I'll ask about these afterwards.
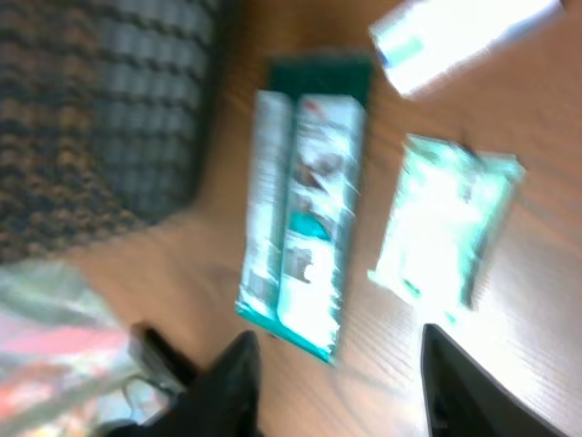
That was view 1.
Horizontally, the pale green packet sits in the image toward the right.
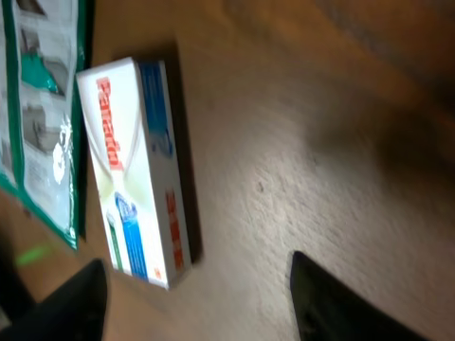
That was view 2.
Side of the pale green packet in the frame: left.
